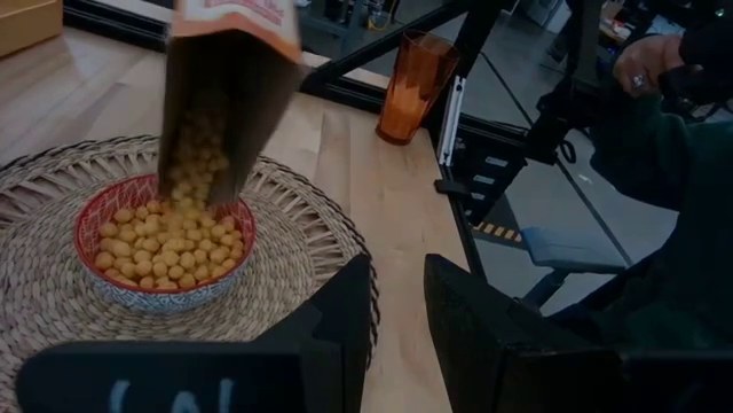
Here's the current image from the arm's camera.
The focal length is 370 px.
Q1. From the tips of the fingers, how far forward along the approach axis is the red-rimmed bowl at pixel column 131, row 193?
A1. 17.7 centimeters

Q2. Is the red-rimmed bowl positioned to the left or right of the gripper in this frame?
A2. left

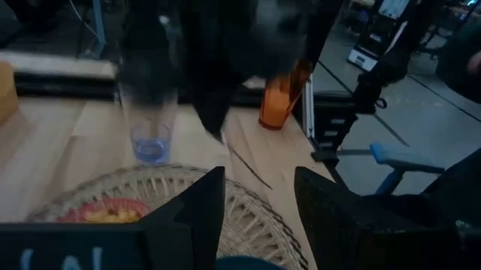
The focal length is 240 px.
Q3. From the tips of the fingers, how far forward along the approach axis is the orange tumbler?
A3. 41.2 centimeters

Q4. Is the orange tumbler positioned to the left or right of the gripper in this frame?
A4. right

